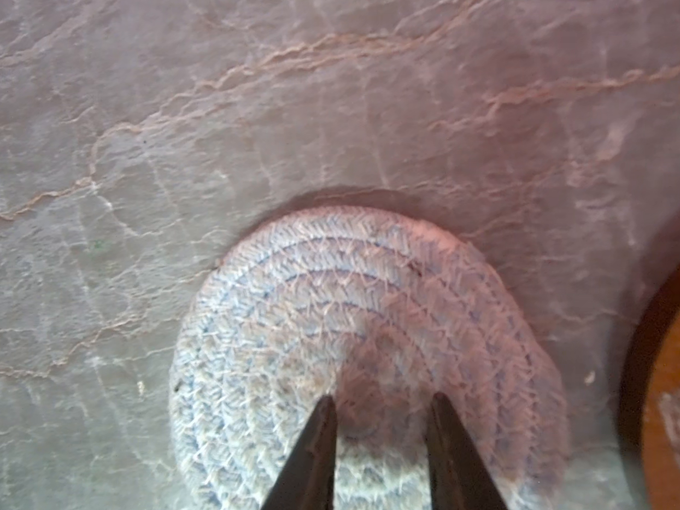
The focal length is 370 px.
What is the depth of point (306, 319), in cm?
10.2
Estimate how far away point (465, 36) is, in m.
0.10
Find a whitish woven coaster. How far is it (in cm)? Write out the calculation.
Location: (351, 305)
Opposite edges: (171, 377), (560, 377)
Apparent size = 560 - 171 = 389 px
True size ≈ 11.0 cm
Depth = focal length × true size / apparent size = 370 × 11.0 / 389 = 10.5 cm
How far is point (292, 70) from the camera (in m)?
0.11
